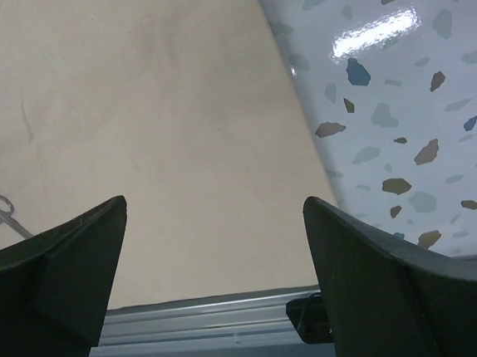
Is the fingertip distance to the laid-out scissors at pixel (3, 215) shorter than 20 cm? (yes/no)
No

